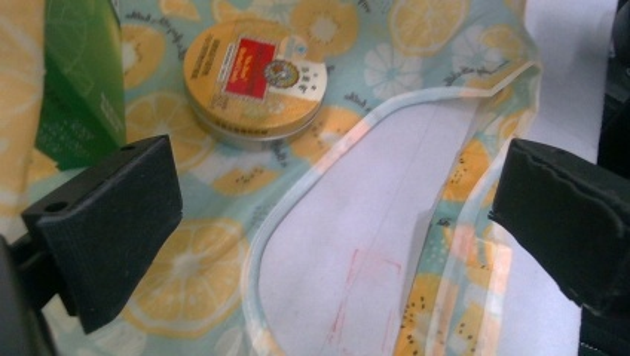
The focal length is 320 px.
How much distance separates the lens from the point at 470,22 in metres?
0.198

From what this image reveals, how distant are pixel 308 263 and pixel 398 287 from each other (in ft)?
0.145

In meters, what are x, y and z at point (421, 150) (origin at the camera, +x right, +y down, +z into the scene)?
(0.061, -0.016, 0.186)

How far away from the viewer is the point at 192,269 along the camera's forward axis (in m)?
0.135

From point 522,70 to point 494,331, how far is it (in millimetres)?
149

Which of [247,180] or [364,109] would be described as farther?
[364,109]

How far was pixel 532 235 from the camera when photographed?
7.8cm

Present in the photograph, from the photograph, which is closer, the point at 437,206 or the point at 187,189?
the point at 187,189

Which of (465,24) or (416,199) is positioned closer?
(416,199)

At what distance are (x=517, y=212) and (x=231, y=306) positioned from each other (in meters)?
0.109

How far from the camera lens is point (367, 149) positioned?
179mm

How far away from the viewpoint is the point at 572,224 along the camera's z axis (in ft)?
0.220

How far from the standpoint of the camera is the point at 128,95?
162mm

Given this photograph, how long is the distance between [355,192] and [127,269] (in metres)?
0.116

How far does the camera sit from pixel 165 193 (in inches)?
3.24

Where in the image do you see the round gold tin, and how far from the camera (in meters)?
(254, 88), 0.156 meters

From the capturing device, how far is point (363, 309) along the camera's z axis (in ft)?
0.468

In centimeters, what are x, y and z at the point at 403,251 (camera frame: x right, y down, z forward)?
(4.3, 3.6, 15.8)
